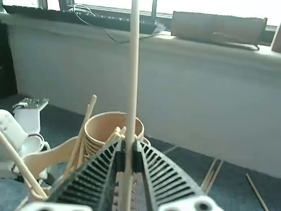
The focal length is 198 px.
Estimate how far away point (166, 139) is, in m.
0.60
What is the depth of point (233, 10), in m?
0.53
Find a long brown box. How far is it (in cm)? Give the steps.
Position in the image: (217, 27)
Endpoints: (172, 24), (262, 32)
Span in the image = sqrt((262 - 172)^2 + (32 - 24)^2) = 90 px
True span ≈ 18.4 cm
Distance = focal length * true span / span in the image = 198 * 18.4 / 90 = 40.5 cm
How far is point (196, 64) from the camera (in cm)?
49.6
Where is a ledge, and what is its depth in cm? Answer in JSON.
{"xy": [245, 51], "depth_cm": 41.0}
